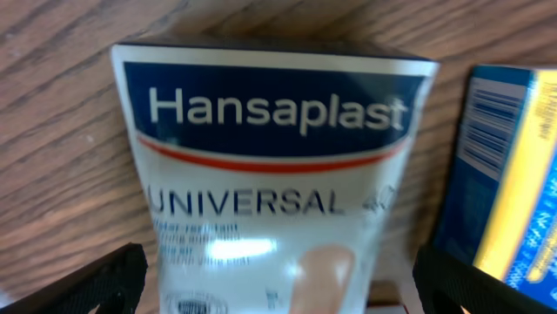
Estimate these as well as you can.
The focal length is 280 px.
Of the two upright gridlines in a rule-of-thirds overlay, which one, left or right, is closer to the box near 496,234?
right
If the photo were rotated a quarter turn clockwise, would the box near 496,234 end up nearer the bottom or top?
bottom
